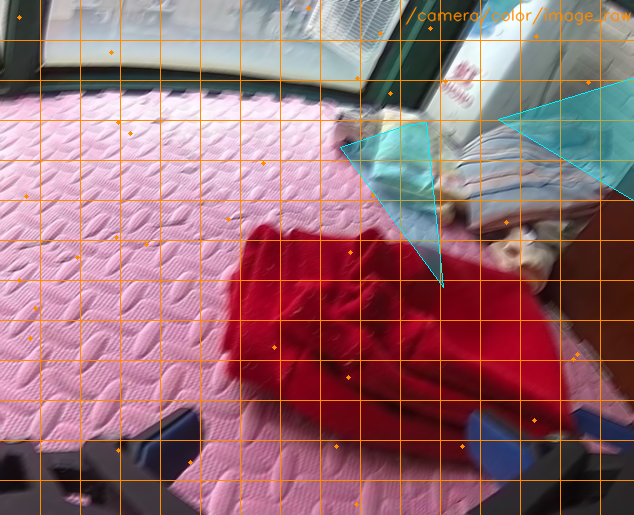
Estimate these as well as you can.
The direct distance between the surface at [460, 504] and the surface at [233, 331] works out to 18.0 centimeters.
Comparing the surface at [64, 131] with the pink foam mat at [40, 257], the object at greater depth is the surface at [64, 131].
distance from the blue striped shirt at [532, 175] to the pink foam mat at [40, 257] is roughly 52.3 centimeters
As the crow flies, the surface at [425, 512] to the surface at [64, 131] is 47.4 centimeters.
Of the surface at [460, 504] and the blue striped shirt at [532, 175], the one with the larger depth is the blue striped shirt at [532, 175].
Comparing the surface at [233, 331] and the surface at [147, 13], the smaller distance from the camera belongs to the surface at [233, 331].
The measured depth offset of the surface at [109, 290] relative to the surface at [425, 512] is 5.0 centimeters.
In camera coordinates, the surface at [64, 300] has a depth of 25.2 centimeters.
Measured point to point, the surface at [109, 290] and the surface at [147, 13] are 43.7 centimeters apart.
